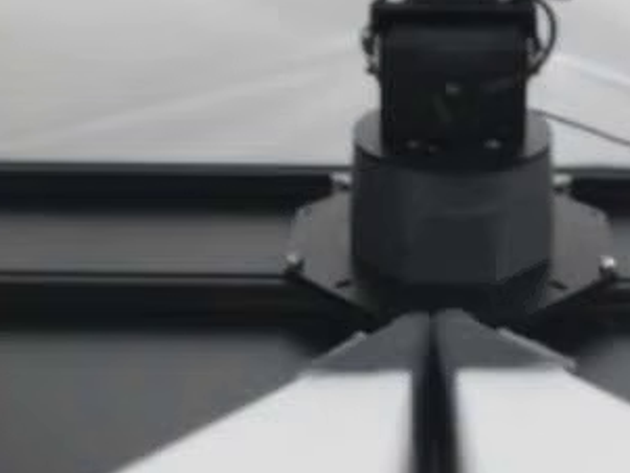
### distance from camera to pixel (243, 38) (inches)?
Close to 37.0 in.

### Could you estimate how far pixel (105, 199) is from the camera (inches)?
I'd say 35.8 in.

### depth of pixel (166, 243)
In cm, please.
Roughly 84.7 cm from the viewpoint.

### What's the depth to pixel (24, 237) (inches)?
Maybe 34.2 in.

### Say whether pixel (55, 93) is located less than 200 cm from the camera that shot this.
yes

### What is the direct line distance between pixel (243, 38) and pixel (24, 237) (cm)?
Roughly 20.5 cm.

